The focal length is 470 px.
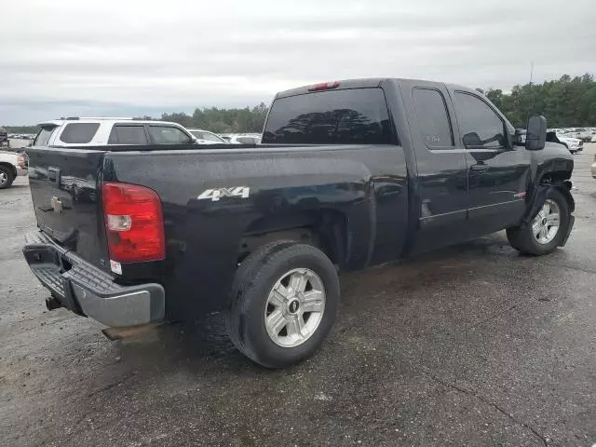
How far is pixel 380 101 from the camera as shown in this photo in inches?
155

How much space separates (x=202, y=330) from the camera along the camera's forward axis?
376 cm

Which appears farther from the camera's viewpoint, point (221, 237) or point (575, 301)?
point (575, 301)

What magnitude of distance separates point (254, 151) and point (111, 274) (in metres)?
1.09

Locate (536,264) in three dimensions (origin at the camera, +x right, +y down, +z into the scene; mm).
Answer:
(2698, 468, 5352)

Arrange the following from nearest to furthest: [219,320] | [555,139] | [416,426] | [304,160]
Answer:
[416,426] → [304,160] → [219,320] → [555,139]

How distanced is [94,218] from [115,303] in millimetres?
508

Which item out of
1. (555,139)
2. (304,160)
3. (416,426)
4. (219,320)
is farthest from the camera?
(555,139)

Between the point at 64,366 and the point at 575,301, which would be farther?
the point at 575,301

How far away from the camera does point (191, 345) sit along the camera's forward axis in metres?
3.49

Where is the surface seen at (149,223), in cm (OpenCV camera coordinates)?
(-78, 0, 250)

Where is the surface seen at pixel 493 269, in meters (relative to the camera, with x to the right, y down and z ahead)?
(2.16, 0.51, 5.24)

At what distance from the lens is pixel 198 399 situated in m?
2.79

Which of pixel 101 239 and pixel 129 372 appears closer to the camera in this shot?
pixel 101 239

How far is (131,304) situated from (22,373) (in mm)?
1227

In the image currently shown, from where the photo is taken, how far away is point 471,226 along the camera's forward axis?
452cm

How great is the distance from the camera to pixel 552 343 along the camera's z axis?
3.42 m

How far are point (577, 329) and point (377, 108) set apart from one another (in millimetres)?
2330

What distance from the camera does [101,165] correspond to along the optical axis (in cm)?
248

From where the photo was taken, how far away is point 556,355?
3236 mm

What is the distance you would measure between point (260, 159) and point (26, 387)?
2.03 metres

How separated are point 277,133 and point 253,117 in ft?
158

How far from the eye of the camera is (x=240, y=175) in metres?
2.77
